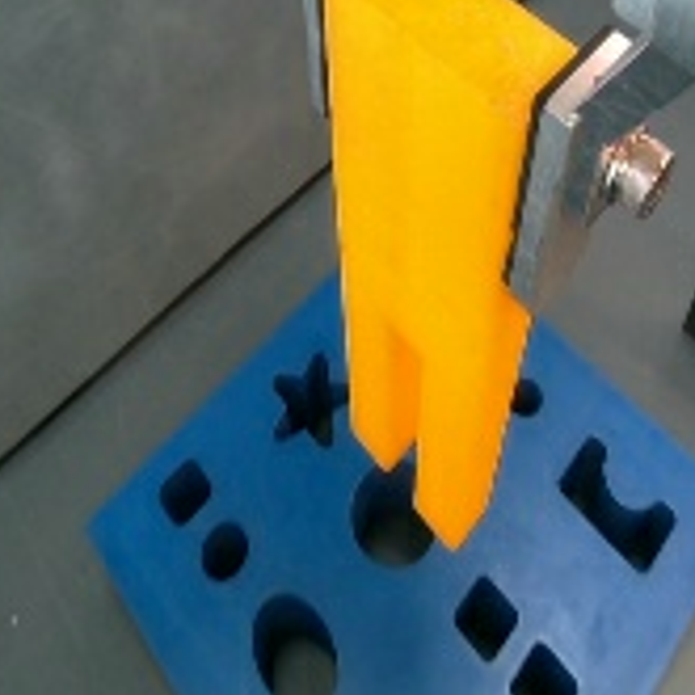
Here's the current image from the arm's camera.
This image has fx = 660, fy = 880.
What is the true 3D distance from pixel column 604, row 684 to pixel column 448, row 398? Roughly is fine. That's roughly 16 centimeters.
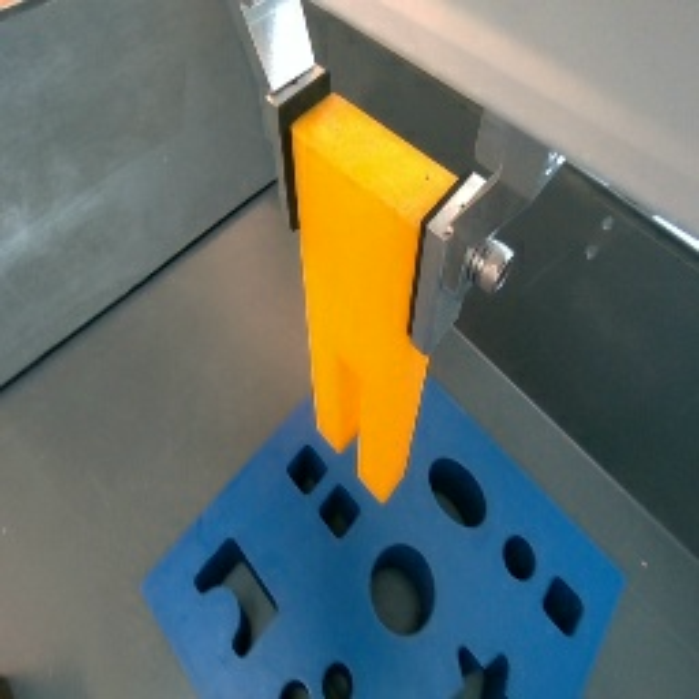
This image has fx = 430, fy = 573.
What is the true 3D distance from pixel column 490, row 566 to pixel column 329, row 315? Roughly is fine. That's roughly 19 centimeters.
